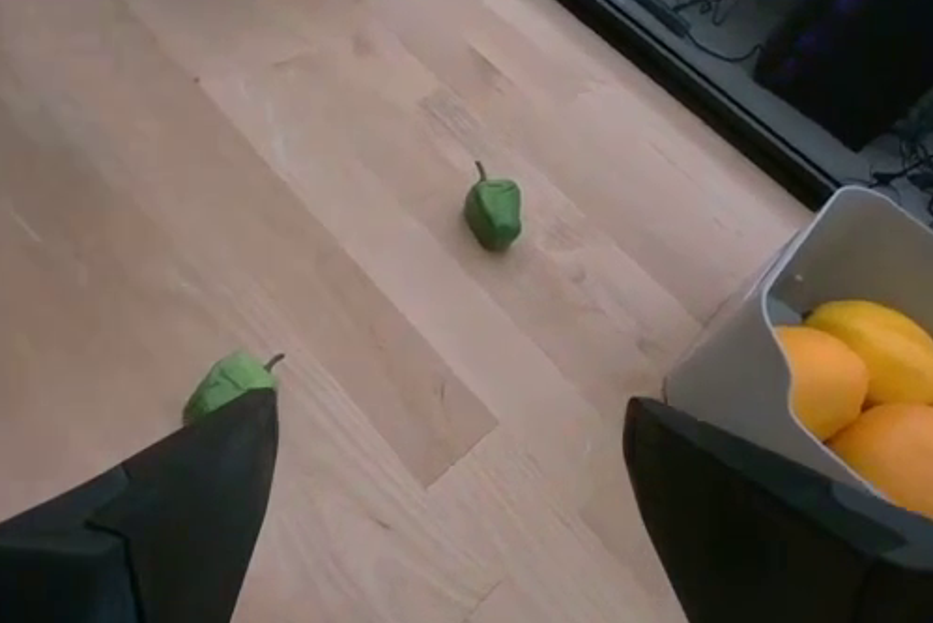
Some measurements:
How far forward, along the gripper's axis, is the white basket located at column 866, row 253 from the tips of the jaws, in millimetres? 210
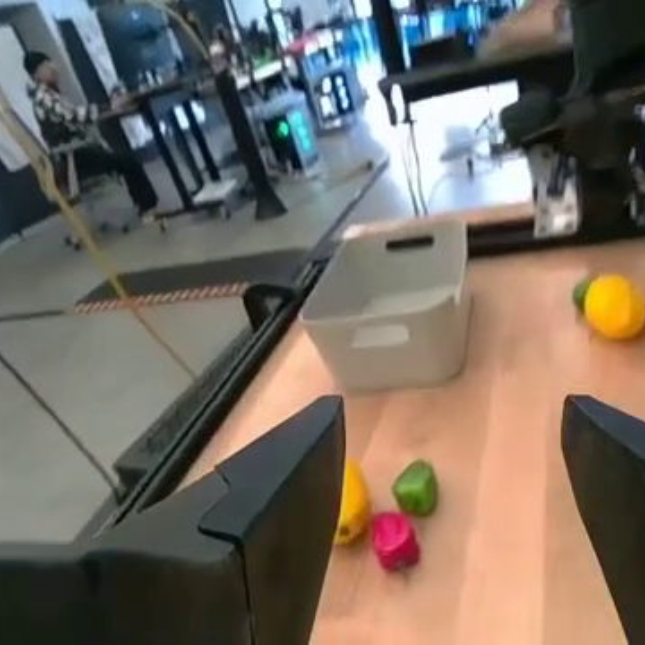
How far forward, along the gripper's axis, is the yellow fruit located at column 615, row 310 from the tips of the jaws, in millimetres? 376
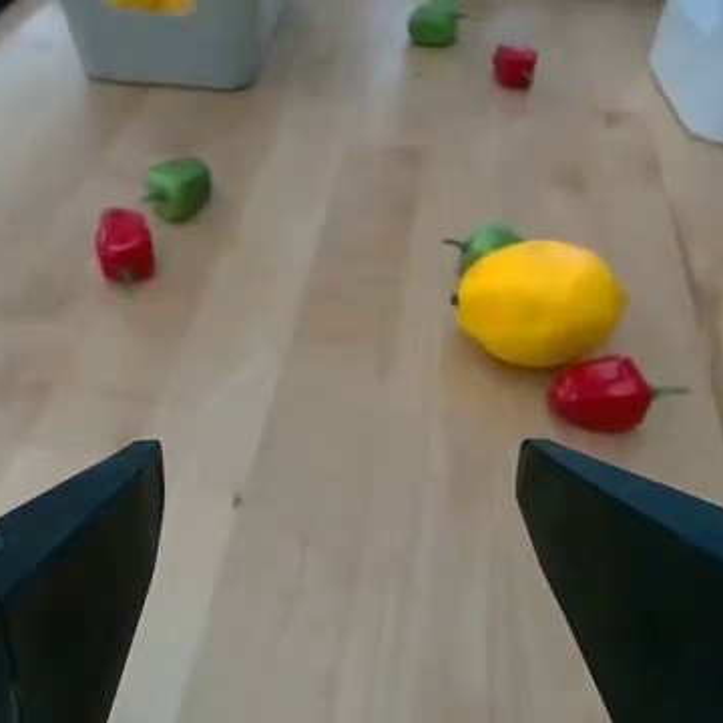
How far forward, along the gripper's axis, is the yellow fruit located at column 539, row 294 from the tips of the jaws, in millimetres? 162
